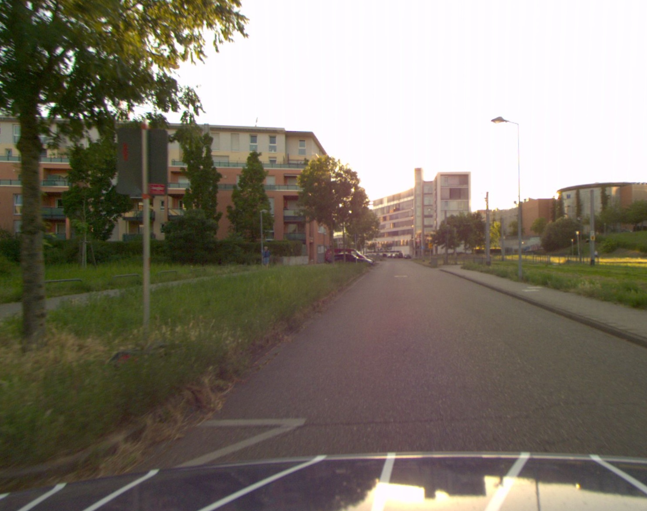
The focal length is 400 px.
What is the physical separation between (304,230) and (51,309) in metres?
40.2

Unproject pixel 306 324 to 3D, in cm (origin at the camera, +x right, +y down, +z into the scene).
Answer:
(-28, 160, 932)

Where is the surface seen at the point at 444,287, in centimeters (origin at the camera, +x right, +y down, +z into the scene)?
(546, 142, 1689)

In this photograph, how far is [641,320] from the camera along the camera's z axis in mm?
7463

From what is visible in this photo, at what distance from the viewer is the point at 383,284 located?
63.0ft

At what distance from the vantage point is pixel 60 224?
51871mm

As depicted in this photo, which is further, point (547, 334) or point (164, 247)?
point (164, 247)

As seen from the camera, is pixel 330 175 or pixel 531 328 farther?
pixel 330 175

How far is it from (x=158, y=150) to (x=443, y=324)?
6397 mm

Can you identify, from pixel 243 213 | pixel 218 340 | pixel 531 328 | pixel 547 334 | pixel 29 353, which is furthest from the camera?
pixel 243 213

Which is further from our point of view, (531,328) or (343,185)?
(343,185)

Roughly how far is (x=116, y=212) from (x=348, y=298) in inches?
1409

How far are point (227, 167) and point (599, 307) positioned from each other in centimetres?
4580

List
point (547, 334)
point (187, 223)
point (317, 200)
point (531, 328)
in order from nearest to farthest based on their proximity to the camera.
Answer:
point (547, 334)
point (531, 328)
point (317, 200)
point (187, 223)

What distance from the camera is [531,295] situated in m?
12.5

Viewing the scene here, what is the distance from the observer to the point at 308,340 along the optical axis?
7796mm

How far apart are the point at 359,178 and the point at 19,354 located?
81.3ft

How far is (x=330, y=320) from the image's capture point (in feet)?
32.1

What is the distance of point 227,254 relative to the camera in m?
35.9

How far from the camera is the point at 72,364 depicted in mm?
5632

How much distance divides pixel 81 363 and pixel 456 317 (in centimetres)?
719

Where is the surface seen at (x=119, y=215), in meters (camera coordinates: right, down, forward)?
(-19.53, -3.98, 43.50)

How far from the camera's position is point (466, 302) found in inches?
471
